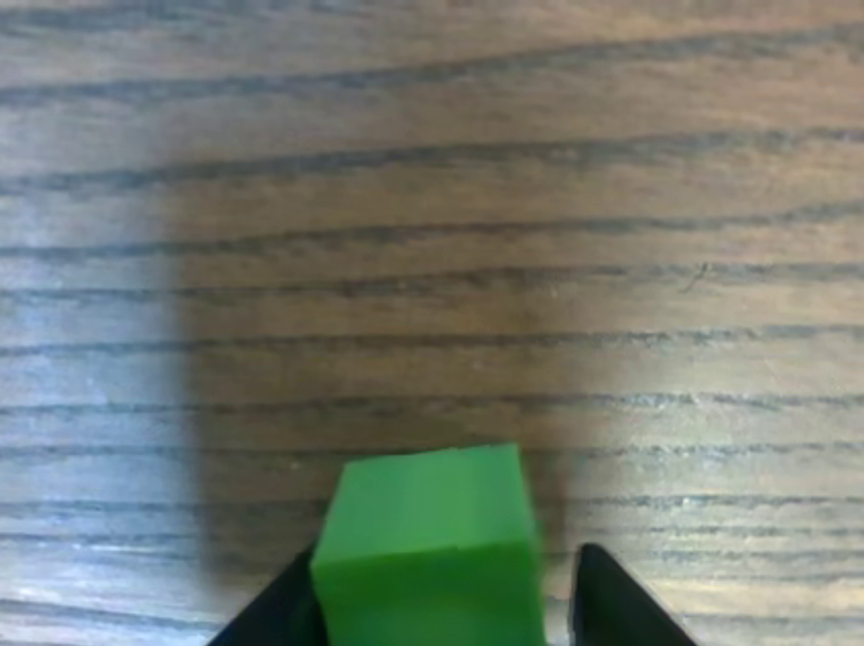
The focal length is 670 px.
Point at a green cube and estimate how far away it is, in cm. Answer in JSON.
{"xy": [427, 567], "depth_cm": 7.5}
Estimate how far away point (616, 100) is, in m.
0.090
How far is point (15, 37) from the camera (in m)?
0.086
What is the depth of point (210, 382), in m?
0.099
